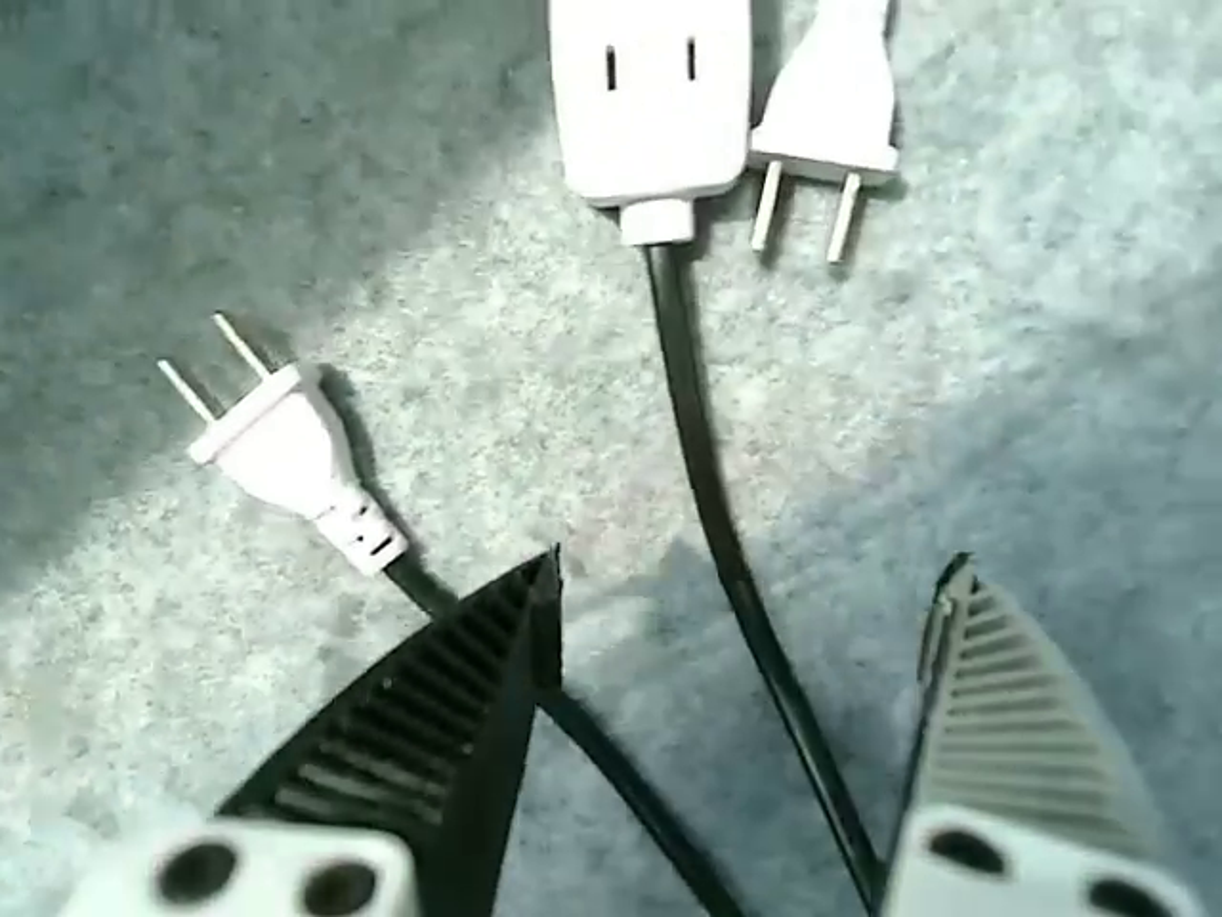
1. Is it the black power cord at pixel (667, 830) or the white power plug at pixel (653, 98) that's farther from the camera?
The black power cord
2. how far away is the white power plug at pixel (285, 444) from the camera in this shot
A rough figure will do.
151 mm
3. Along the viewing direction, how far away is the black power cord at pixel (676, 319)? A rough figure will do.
145 mm
